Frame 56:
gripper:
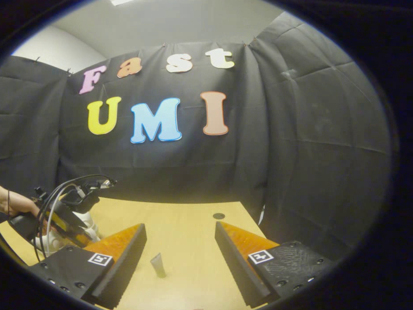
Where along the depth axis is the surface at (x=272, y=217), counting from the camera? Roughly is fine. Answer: It's 29 inches away.
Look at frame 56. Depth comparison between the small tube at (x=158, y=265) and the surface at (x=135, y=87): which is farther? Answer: I think the surface at (x=135, y=87).
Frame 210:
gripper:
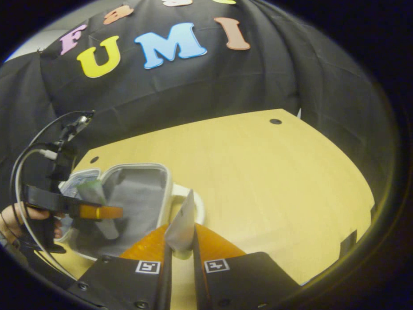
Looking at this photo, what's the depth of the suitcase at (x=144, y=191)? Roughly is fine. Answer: 13 inches or so.
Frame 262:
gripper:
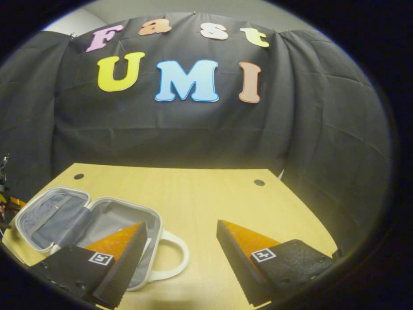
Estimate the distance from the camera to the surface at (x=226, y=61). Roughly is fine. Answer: 27 inches from the camera.
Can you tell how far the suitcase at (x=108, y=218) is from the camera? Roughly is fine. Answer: It's 11 inches away.
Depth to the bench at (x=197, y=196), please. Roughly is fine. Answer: Close to 20 inches.
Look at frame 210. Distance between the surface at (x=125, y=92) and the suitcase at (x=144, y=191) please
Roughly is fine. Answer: roughly 27 inches
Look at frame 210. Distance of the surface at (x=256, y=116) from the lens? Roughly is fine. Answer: Depth: 27 inches.
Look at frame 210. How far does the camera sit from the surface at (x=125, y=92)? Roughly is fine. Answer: That's 25 inches.
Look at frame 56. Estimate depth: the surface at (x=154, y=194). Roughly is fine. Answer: 33 inches.
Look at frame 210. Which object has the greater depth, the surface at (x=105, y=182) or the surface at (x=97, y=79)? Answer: The surface at (x=97, y=79), by depth.
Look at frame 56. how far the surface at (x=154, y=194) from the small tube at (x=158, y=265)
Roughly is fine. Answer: roughly 27 inches
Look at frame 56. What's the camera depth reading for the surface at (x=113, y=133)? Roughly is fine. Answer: I'd say 32 inches.
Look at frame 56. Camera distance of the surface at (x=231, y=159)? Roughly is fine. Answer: I'd estimate 34 inches.
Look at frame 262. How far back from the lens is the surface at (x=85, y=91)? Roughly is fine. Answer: Close to 23 inches.
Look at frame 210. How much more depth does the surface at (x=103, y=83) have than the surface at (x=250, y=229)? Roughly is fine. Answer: 14 inches farther.
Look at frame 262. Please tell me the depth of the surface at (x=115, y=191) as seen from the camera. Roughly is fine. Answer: 17 inches from the camera.
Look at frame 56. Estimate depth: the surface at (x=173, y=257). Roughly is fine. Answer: I'd estimate 12 inches.
